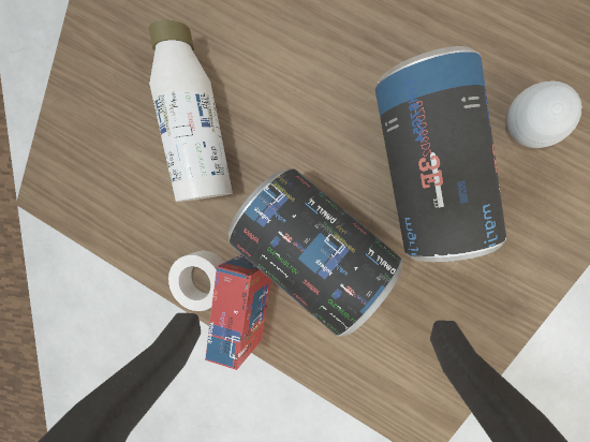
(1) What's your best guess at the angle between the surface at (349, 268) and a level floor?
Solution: 26°.
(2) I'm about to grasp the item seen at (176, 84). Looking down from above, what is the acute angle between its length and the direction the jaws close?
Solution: 79°.
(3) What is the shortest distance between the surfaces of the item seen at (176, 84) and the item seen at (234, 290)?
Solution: 54 millimetres.
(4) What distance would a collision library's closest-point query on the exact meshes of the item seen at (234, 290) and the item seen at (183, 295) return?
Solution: 10 millimetres.
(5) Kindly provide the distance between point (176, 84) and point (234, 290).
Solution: 157 millimetres.
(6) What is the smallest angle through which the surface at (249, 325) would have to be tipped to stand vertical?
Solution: 0°.
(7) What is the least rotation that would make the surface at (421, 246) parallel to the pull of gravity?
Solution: 47°.
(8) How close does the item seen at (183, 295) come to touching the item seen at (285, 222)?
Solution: 44 millimetres.
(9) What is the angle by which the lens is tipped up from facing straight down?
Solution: 19°.
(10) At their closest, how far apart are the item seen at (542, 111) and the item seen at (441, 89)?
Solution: 17 millimetres.
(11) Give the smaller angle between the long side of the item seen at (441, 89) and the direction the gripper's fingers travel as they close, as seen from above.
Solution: 76°.
